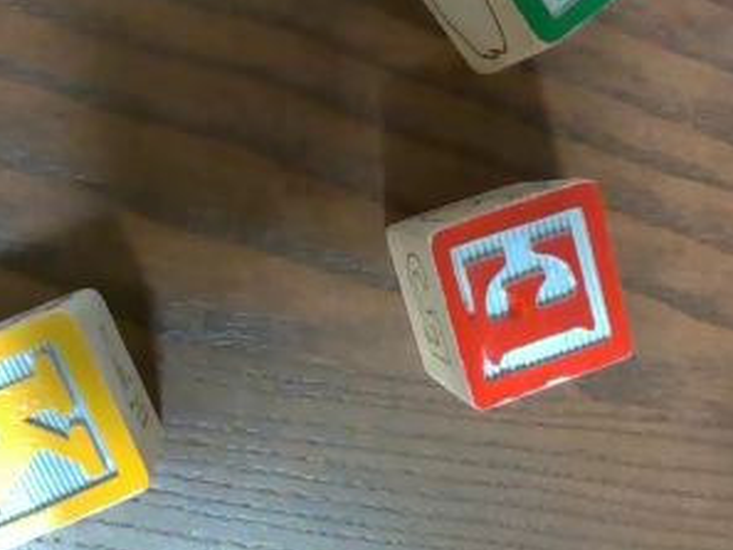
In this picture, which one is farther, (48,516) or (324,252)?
(324,252)

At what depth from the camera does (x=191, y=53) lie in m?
0.143

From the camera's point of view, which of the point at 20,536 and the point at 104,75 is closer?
the point at 20,536

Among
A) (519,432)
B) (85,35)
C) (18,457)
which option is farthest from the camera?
(519,432)

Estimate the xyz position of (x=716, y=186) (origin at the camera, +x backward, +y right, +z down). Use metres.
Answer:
(-0.165, 0.071, -0.018)

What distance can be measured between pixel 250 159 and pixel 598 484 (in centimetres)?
9.7

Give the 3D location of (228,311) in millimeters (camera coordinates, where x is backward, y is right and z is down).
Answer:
(-148, -26, 7)

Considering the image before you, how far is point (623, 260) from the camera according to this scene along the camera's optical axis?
6.40 inches

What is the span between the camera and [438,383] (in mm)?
157

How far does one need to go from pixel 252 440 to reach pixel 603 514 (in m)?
0.076

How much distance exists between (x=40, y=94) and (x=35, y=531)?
73 mm

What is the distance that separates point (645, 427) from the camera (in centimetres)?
16.7

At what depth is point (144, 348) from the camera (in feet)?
0.477

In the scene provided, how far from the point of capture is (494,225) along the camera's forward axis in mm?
125

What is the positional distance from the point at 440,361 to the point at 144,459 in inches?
2.07

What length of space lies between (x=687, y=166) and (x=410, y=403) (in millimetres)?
73

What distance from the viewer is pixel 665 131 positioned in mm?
162

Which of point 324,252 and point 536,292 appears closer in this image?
point 536,292

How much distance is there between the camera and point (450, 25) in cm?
14.8

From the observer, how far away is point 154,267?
0.475 ft

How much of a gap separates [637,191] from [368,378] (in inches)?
2.56

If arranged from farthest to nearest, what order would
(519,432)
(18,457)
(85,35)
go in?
(519,432), (85,35), (18,457)

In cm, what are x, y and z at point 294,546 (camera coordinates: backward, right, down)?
(-15.4, -1.4, 5.4)
